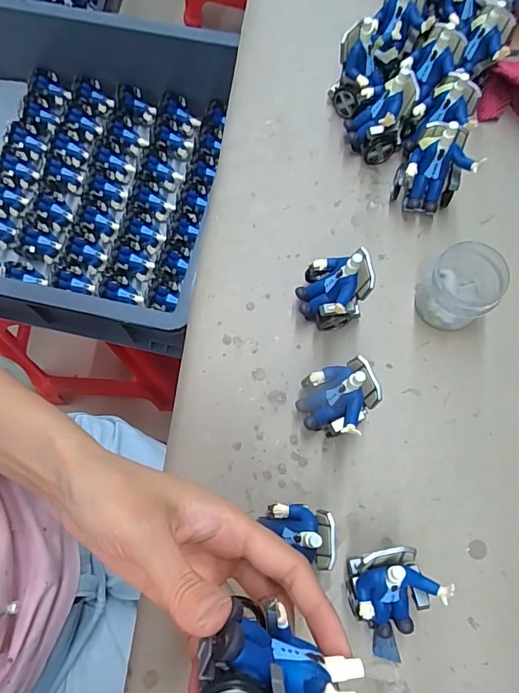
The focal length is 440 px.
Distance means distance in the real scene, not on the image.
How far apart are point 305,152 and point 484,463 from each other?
0.306 metres

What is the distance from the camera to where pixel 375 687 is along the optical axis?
0.268 metres

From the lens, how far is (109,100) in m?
0.734

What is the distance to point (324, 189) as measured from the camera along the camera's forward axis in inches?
16.11

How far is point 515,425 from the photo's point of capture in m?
0.329

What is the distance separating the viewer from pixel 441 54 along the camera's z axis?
397 mm

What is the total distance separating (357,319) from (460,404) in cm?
10.2

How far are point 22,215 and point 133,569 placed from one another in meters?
0.599

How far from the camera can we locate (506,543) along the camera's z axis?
300mm

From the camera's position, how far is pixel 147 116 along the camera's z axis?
719 mm

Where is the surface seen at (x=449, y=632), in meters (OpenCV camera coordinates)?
(0.128, 0.193, 0.280)

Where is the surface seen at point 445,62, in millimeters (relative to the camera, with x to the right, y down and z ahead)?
(154, -233, 400)

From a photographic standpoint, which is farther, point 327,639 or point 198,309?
point 198,309

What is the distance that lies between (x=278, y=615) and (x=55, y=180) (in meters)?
0.660

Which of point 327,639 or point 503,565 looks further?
point 503,565

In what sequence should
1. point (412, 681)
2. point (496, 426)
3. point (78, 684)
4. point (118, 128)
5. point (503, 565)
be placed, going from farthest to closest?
point (118, 128)
point (78, 684)
point (496, 426)
point (503, 565)
point (412, 681)

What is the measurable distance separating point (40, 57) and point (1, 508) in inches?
27.89

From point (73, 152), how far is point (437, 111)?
0.524 m

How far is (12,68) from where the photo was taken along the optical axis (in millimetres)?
749

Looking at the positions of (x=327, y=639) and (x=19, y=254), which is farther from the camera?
(x=19, y=254)

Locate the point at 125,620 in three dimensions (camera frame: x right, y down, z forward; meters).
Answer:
(-0.134, 0.274, 0.409)

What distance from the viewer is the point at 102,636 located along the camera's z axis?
15.67 inches

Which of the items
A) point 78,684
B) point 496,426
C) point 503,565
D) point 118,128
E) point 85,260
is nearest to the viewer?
point 503,565
